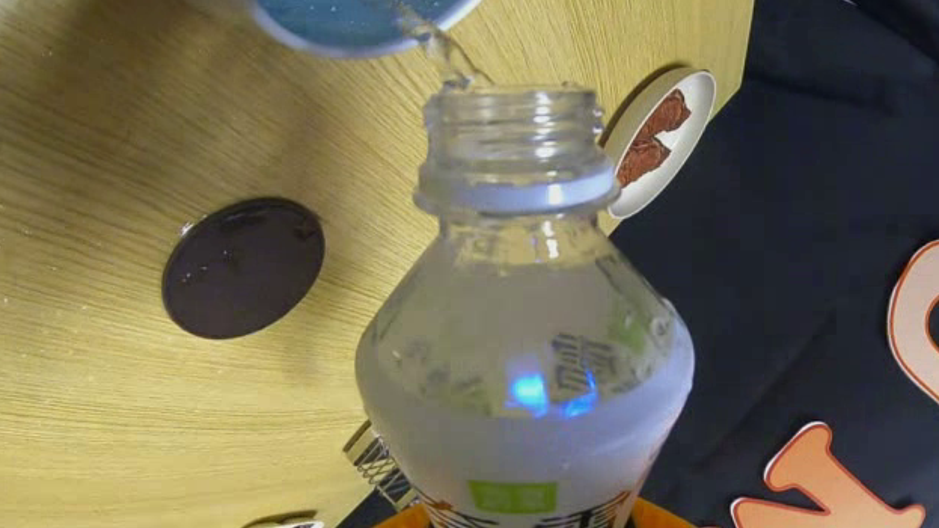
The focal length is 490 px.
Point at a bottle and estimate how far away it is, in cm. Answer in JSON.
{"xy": [526, 359], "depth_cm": 7.1}
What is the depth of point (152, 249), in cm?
17.6
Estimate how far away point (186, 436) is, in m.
0.291
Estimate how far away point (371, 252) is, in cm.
31.8
